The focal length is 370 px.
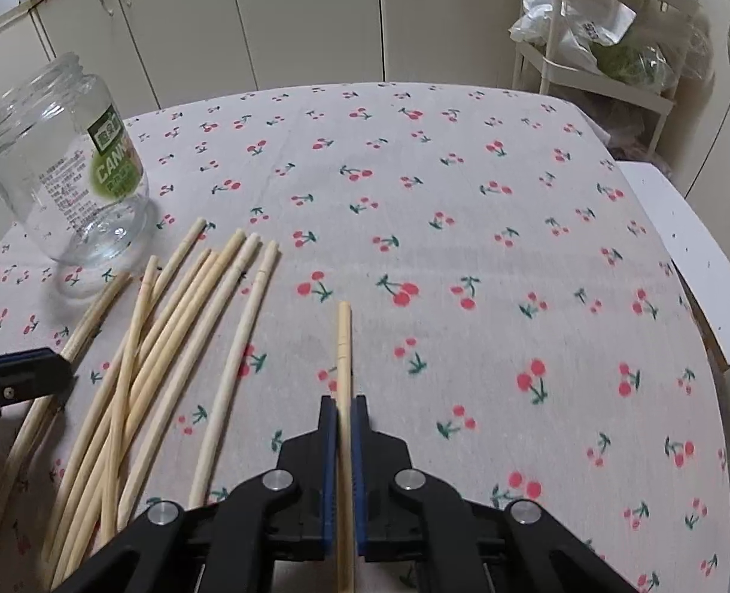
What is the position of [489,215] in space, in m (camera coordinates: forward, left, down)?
(0.180, -0.065, -0.042)

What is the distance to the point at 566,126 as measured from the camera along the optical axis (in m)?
0.228

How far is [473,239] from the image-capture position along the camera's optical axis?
0.564ft

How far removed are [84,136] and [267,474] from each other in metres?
0.172

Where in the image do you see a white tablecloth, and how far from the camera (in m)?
[462,218], 0.180 m

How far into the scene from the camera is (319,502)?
72 millimetres

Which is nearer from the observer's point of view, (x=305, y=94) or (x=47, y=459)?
(x=47, y=459)

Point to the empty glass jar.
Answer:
(67, 170)

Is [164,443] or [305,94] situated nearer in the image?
[164,443]

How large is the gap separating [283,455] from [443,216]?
0.454ft

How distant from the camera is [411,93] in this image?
25.6cm

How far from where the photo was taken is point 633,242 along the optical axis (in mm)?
164

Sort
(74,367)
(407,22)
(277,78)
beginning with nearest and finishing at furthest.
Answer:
(74,367) < (407,22) < (277,78)

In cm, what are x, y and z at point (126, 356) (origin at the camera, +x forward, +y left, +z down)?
(13.8, 10.6, 2.6)

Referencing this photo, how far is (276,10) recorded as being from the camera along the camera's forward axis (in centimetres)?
73.0

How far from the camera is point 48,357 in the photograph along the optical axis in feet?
0.399

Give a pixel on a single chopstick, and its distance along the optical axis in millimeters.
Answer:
(343,349), 141 millimeters

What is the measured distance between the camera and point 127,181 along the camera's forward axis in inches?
6.42

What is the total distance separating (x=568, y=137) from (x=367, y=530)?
0.270 meters

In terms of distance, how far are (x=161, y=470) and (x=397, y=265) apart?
0.133 metres
